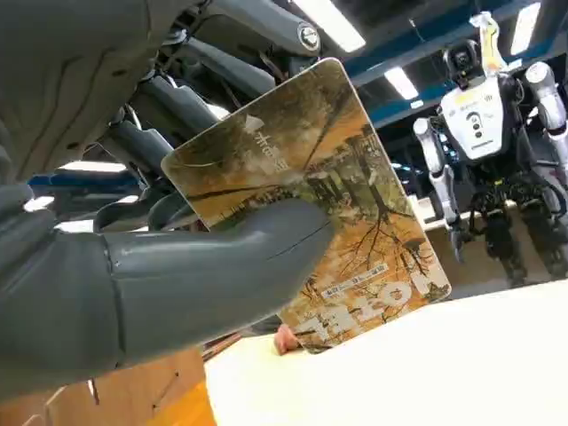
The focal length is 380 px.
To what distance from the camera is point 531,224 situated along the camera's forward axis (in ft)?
4.679

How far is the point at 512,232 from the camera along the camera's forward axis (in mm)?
1496

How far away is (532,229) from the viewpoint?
1426 millimetres

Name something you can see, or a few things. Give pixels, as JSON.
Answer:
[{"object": "card", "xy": [337, 186]}]

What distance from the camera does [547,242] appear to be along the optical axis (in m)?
1.403

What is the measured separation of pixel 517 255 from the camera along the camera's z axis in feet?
4.969
